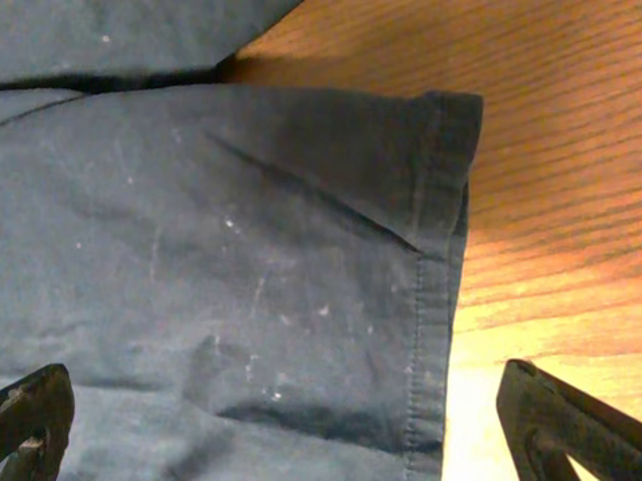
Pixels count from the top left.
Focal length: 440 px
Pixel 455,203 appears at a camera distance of 6.4 in.
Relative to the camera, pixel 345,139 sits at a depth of 6.5 in.
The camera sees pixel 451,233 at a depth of 6.4 in.
